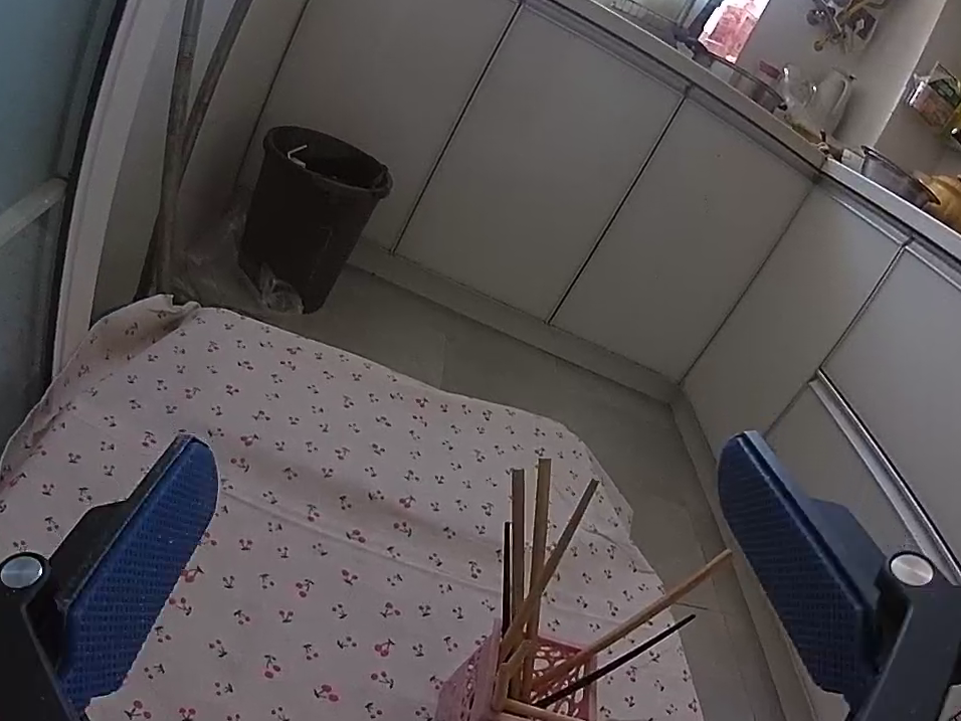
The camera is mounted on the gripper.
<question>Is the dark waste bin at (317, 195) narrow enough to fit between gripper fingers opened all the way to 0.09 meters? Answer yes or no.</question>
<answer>no</answer>
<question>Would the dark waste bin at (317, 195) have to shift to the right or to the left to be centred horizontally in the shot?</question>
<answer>right</answer>
